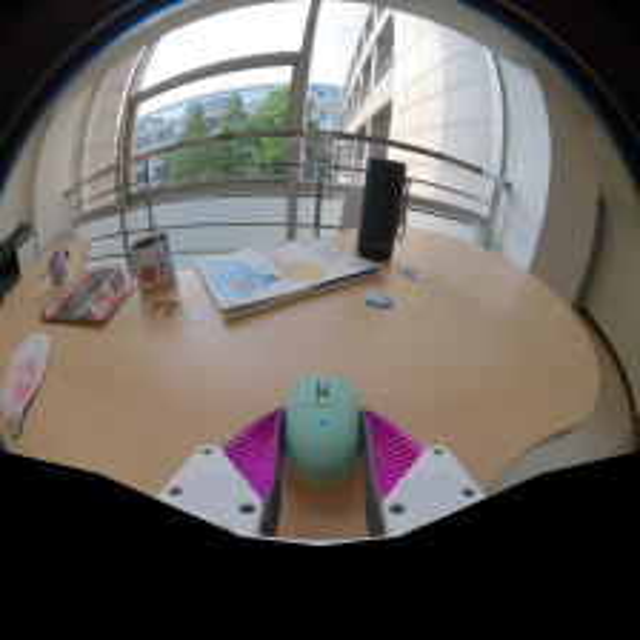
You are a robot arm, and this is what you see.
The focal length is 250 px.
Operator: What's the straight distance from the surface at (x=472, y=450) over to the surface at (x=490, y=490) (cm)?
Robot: About 4.9 cm
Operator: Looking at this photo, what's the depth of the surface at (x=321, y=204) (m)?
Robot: About 1.499 m
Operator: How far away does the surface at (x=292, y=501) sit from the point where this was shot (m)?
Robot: About 0.141 m
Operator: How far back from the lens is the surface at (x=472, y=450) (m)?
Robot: About 0.174 m
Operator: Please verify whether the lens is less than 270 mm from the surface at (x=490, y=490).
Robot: Yes
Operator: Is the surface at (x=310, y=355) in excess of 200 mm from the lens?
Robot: Yes
